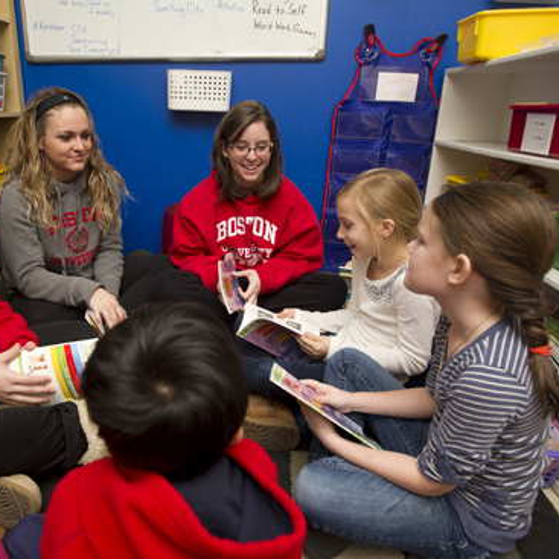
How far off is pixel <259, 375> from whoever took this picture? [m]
1.340
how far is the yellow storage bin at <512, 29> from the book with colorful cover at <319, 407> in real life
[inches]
51.5
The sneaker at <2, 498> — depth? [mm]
1090
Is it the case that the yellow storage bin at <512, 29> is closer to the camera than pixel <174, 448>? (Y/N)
N
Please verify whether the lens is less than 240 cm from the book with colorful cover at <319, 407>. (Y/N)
Y
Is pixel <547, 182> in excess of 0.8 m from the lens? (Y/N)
Y
